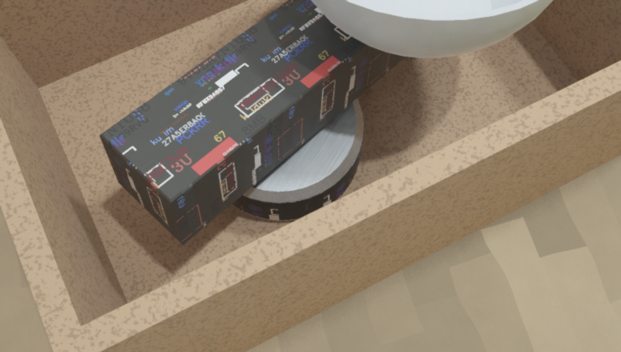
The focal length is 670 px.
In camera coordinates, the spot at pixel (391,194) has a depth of 23.7 cm.
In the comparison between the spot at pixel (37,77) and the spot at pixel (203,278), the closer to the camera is the spot at pixel (203,278).
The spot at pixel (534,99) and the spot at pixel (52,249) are 27.5 cm apart.
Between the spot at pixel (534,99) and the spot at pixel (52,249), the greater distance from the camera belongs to the spot at pixel (534,99).
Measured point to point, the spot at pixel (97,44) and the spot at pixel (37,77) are 3.9 cm apart.
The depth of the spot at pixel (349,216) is 23.4 cm.
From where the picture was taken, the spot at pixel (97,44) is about 38.2 cm away.
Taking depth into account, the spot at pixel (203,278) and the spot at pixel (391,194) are 7.1 cm apart.
